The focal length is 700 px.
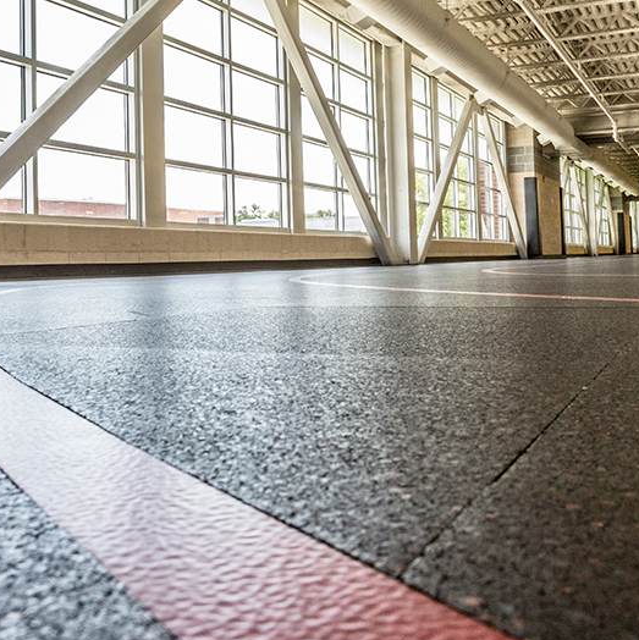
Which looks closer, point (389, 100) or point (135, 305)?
point (135, 305)

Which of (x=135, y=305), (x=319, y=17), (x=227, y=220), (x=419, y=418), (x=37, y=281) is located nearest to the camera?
(x=419, y=418)

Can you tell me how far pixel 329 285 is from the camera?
23.2ft

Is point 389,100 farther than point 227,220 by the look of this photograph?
Yes

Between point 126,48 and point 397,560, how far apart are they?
11596mm

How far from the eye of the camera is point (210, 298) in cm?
499

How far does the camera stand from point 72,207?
11.8 m

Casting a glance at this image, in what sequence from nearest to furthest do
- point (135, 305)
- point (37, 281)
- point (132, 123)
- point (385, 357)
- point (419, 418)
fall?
point (419, 418)
point (385, 357)
point (135, 305)
point (37, 281)
point (132, 123)

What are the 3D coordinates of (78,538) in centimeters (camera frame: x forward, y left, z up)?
(67, 23, -21)

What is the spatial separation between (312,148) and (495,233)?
1436 cm

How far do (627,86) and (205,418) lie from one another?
2984 cm

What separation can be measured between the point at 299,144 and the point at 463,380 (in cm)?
1606

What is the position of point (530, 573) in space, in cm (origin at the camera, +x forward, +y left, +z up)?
(60, -18, -21)

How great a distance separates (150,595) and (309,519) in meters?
0.22

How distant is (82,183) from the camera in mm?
11991

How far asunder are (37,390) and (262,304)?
282 cm

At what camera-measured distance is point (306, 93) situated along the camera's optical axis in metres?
15.7

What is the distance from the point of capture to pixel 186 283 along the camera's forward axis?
782 cm

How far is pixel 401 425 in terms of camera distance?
1.17m

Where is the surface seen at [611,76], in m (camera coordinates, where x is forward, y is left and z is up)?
(23.30, -9.72, 8.13)

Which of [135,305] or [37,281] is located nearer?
[135,305]

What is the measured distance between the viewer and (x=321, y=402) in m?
1.39

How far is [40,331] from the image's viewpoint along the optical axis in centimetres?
279
